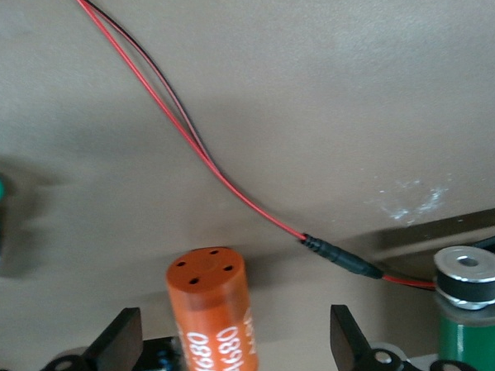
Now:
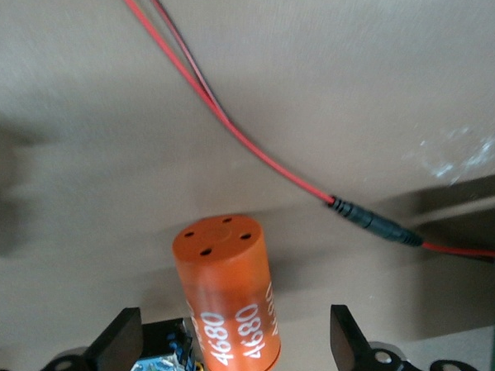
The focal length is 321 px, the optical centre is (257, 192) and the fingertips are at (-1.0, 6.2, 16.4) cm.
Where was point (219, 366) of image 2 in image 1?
out of view
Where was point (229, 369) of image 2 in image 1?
out of view
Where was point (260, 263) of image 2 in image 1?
[240, 292]
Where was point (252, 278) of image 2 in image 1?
[233, 304]
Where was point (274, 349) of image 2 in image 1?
[252, 366]
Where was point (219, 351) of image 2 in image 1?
[202, 367]
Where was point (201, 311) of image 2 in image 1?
[188, 332]
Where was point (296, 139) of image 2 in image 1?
[274, 186]
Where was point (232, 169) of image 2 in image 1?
[220, 209]
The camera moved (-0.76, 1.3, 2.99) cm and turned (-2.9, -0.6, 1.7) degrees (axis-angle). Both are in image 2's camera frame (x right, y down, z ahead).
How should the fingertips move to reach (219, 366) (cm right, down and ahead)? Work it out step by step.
Match in image 1: out of view, so can't triangulate
Depth by eye ≈ 16.8 cm
Right of the camera = (x - centre x) * depth / focal length = (219 - 257) * 16.8 / 321 = -2.0 cm
Down from the camera = (y - centre y) * depth / focal length = (366 - 192) * 16.8 / 321 = 9.1 cm
From the fingertips = (right, down, depth) - fingertips = (-2.0, 9.1, 16.8) - (-1.0, 6.2, 16.4) = (-1.0, 2.9, 0.4) cm
Would closing now pinch that exact spot? no
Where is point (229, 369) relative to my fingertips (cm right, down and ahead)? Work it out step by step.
Match in image 1: out of view, so can't triangulate
Depth by eye ≈ 16.7 cm
Right of the camera = (x - centre x) * depth / focal length = (229 - 257) * 16.7 / 321 = -1.5 cm
Down from the camera = (y - centre y) * depth / focal length = (369 - 192) * 16.7 / 321 = 9.2 cm
From the fingertips = (right, down, depth) - fingertips = (-1.5, 9.2, 16.7) - (-1.0, 6.2, 16.4) = (-0.5, 3.0, 0.3) cm
Would closing now pinch that exact spot? no
